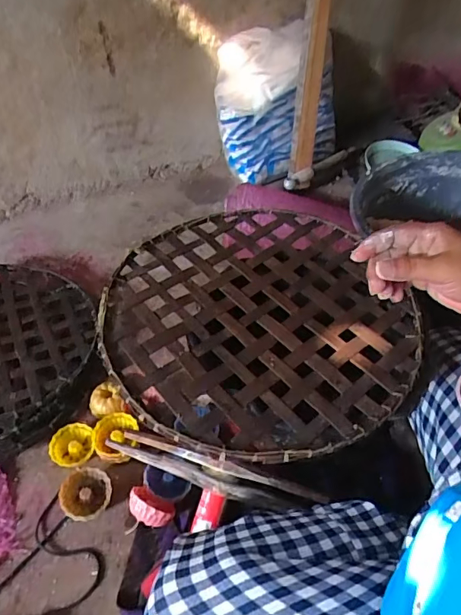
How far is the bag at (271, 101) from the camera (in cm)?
104.1
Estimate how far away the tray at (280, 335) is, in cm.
55.5
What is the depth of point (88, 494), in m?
0.584
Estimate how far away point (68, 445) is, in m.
0.639
